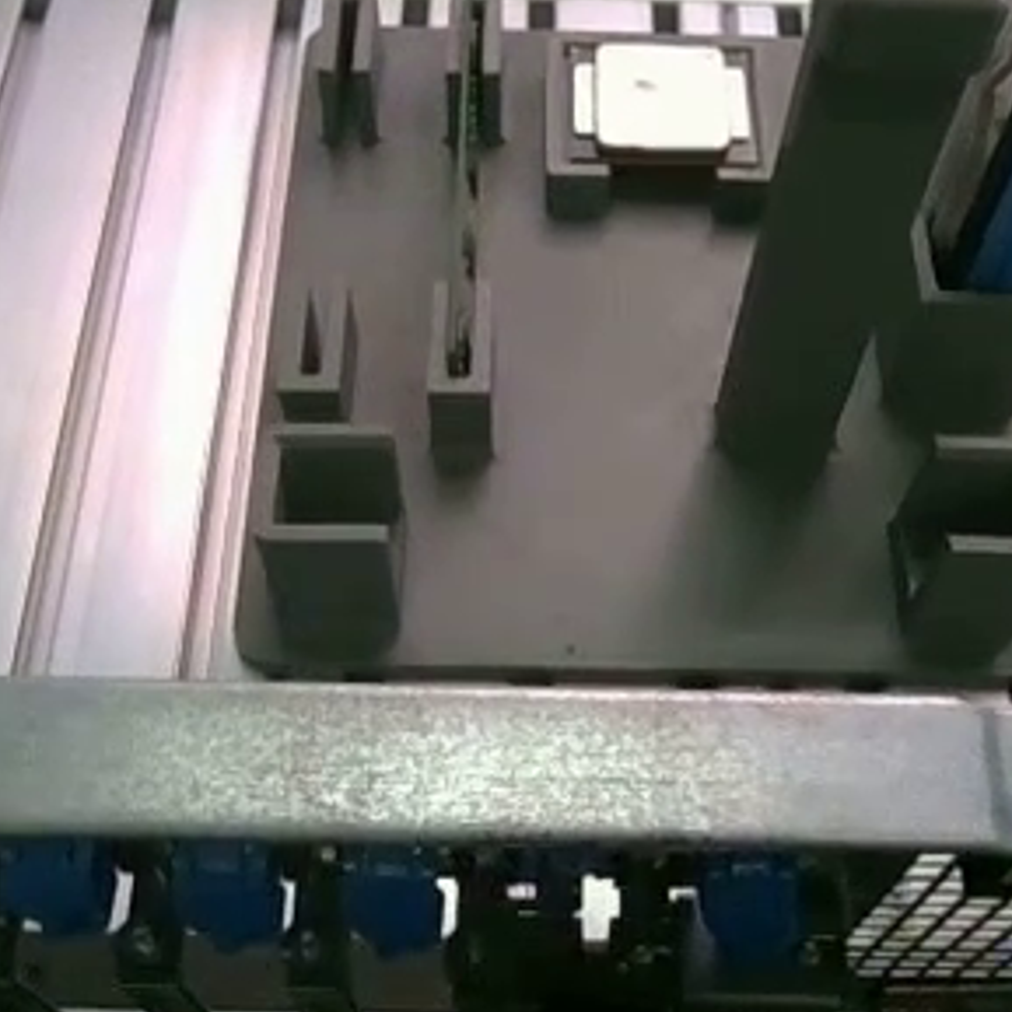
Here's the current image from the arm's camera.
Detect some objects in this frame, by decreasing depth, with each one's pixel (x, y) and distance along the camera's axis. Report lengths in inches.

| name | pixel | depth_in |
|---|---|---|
| silver CPU chip | [635, 99] | 15.3 |
| blue computer component | [751, 908] | 6.3 |
| blue computer component | [393, 901] | 6.3 |
| blue computer component | [225, 894] | 6.3 |

